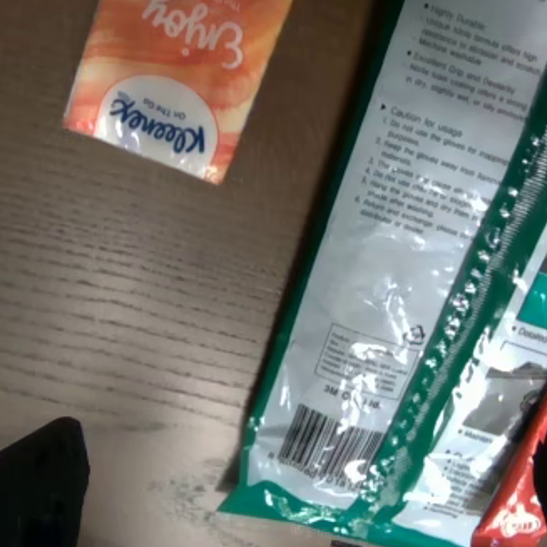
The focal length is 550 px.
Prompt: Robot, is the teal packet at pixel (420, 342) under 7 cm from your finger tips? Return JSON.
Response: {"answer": false}

